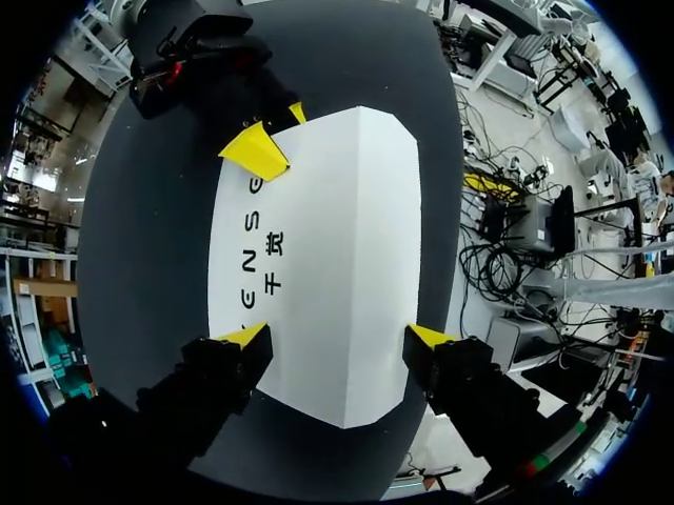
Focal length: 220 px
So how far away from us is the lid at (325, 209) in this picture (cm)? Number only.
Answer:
10.9
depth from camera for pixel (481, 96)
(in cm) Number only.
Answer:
103.7
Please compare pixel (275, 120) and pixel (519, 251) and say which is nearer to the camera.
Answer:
pixel (275, 120)
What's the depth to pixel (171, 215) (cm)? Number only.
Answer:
21.4
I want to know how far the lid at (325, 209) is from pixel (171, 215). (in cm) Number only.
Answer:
22.5
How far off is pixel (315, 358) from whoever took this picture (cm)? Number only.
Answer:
10.5
